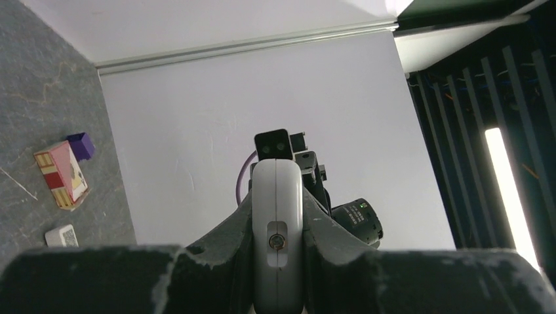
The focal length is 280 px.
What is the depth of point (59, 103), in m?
0.509
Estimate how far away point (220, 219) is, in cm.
80.5
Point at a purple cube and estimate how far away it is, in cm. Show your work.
Pixel: (82, 145)
Edges: (76, 134), (88, 159)
Apparent size = √((88 − 76)² + (159 − 134)²) = 28 px
Actual size ≈ 4.7 cm
Distance from the camera = focal length × actual size ÷ apparent size = 280 × 4.7 ÷ 28 = 47.0 cm
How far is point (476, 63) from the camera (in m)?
1.907
